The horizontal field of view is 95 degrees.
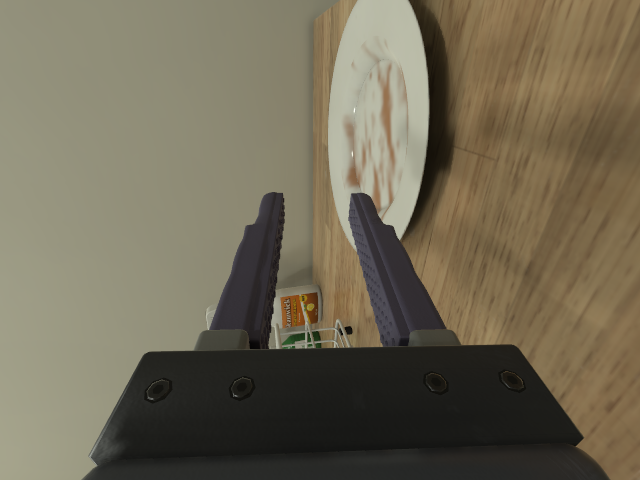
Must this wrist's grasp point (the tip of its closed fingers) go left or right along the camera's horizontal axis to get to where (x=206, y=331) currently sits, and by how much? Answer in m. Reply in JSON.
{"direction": "left", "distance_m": 0.027}

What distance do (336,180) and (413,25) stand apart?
227 mm

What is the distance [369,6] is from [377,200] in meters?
0.17

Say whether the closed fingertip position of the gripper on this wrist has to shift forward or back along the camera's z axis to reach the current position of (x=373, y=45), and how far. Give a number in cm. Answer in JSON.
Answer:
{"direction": "forward", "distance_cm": 10.3}

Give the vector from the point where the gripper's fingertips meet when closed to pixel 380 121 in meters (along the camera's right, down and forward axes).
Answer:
(0.063, -0.100, 0.128)

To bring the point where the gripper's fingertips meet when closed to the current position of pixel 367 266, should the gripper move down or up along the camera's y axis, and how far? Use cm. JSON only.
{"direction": "down", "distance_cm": 3.0}

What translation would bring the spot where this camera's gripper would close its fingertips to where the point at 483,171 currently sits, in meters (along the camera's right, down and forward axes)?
(0.102, -0.023, 0.012)

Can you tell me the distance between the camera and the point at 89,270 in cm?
65.7

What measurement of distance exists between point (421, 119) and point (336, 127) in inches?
8.27

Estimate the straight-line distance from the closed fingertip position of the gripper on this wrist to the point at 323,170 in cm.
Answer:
41.7

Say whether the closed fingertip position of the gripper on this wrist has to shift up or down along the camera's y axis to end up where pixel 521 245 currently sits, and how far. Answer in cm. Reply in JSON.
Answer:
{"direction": "down", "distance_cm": 2.2}

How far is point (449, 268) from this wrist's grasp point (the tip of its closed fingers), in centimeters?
12.0

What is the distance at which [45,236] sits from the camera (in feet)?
1.98

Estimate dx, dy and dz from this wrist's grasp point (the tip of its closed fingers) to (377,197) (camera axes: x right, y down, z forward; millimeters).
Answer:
(65, -27, 153)

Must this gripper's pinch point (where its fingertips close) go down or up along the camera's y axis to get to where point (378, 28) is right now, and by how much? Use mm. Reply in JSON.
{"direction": "up", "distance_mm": 160}

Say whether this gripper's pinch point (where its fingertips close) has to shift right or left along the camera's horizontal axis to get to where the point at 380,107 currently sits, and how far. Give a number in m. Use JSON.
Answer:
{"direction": "right", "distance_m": 0.062}

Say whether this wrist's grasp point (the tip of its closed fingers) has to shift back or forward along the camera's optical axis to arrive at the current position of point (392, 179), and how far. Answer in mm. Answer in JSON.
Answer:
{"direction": "forward", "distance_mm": 115}

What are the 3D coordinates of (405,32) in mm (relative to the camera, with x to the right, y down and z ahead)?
(60, -146, 206)

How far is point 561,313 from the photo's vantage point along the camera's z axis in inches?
5.56

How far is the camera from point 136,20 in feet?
1.57
